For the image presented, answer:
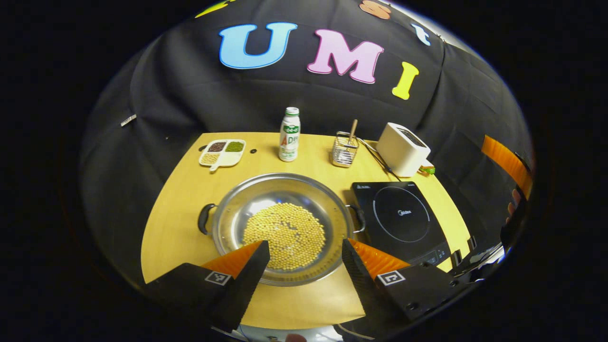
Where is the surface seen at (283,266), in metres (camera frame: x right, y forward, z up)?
(-0.041, 0.257, -0.214)

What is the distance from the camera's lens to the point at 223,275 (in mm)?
66

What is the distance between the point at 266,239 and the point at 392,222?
0.294 metres

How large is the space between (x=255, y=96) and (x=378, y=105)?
61.2 centimetres

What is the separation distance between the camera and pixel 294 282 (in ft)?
0.657

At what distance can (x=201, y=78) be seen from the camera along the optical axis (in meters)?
0.425

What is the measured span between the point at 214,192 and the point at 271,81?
1.787 feet

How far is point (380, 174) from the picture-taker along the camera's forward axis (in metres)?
0.527

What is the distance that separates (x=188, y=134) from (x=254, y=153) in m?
0.459

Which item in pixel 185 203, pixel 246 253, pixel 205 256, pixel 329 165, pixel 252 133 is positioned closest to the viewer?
pixel 246 253

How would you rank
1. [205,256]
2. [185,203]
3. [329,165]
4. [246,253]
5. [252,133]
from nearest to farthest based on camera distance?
[246,253]
[205,256]
[185,203]
[329,165]
[252,133]

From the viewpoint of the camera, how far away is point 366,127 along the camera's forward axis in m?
0.753

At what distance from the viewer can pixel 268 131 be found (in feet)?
2.362

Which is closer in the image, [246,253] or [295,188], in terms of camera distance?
[246,253]

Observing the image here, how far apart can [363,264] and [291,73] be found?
0.712 metres

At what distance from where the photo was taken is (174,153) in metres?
0.651

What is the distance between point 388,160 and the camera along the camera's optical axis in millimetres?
556

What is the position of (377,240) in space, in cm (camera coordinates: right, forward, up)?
(15.7, 26.5, -15.8)

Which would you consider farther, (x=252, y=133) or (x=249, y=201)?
(x=252, y=133)

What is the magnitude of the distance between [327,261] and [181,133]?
0.899m

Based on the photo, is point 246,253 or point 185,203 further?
point 185,203

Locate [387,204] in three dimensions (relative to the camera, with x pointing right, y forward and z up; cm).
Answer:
(21.6, 34.2, -8.7)

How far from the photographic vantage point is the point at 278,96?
58.9 cm
